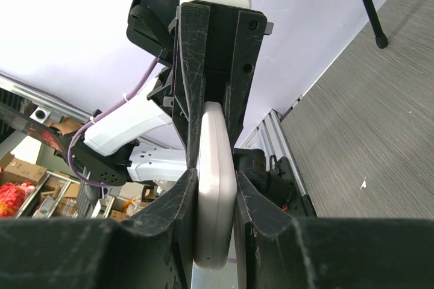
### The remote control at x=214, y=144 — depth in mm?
138

